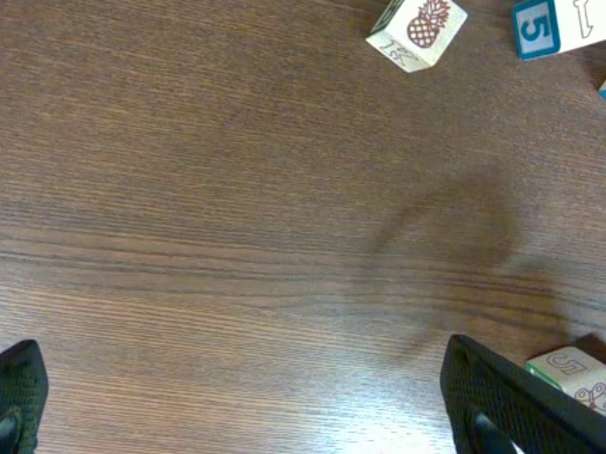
Determine if the blue-edged block near column 537, row 40 is positioned left of the end effector.
No.
From the gripper's perspective, how far above or below its aim is the blue-edged block near column 537, row 40?
44 millimeters up.
By how much should the gripper move forward to bring its tips level with the blue-edged block near column 537, row 40?
About 180 millimeters.
